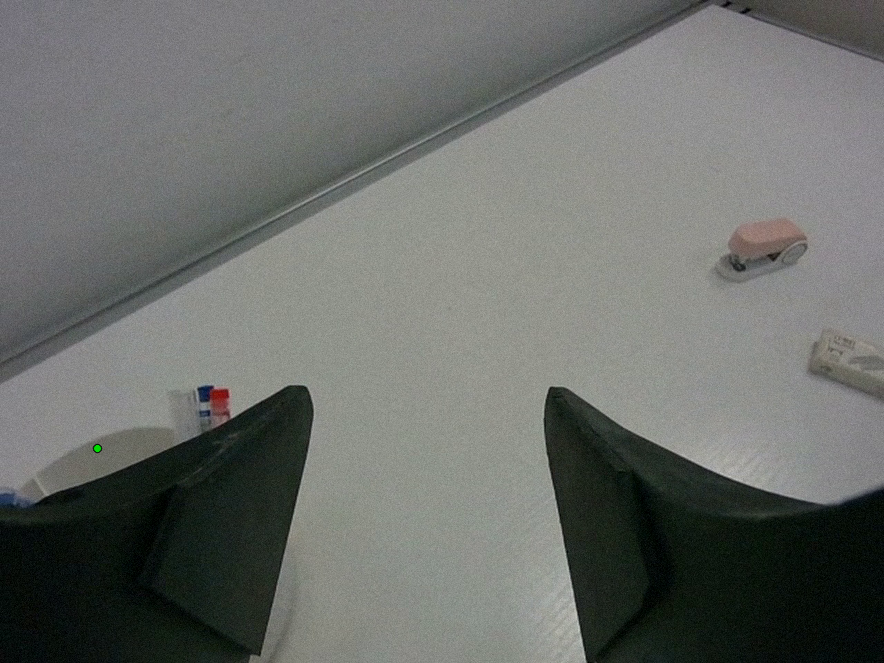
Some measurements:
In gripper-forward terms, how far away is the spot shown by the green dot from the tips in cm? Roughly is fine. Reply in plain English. Along the gripper's pointing direction, the spot shown by the green dot lies ahead of the fingertips by 6 cm.
